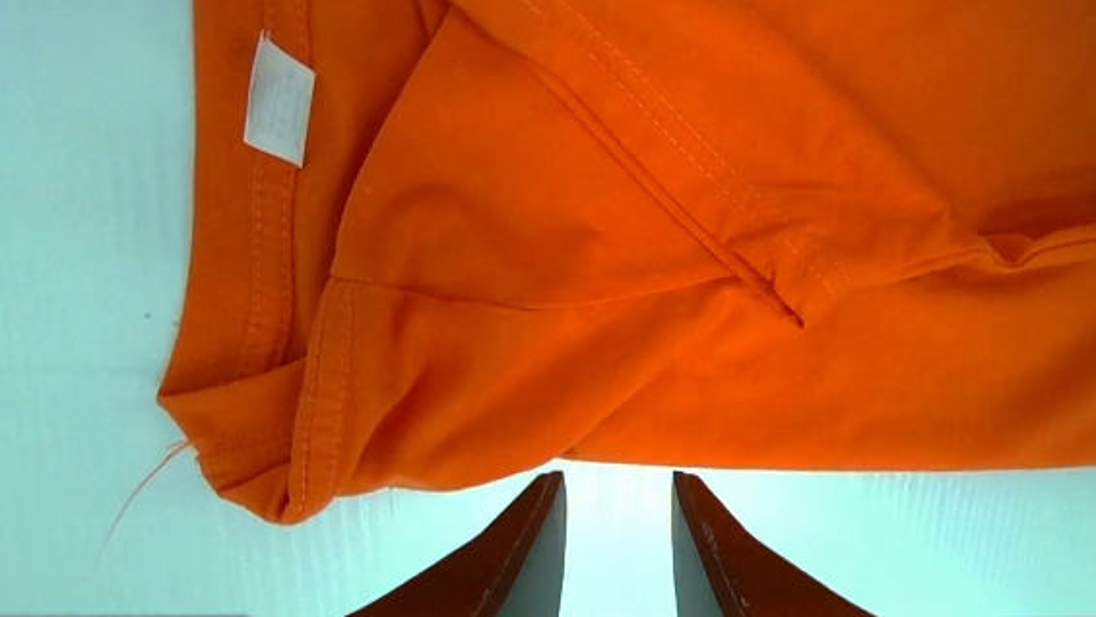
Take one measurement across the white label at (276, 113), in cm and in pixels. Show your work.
Physical size ~ 2.6 cm
Edge pixels: (271, 154), (286, 52)
Size in pixels = sqrt((286 - 271)**2 + (154 - 52)**2) = 103 px
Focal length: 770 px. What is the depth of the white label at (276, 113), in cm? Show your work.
Depth = focal length * physical size / size in pixels = 770 * 2.6 / 103 = 19.4 cm
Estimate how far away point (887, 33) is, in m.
0.236
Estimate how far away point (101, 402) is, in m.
0.230
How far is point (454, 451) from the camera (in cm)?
23.0
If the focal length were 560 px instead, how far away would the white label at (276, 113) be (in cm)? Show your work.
Depth = focal length * physical size / size in pixels = 560 * 2.6 / 103 = 14.1 cm
